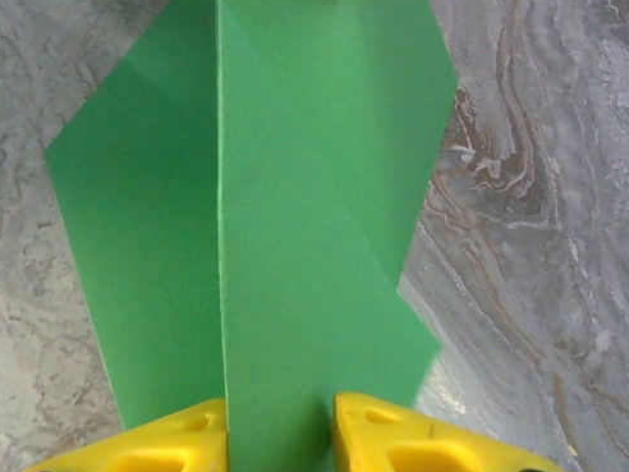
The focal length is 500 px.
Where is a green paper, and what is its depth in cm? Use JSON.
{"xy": [239, 175], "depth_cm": 8.1}
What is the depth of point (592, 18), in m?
0.235
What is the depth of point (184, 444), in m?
0.072
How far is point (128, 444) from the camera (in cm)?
7.2
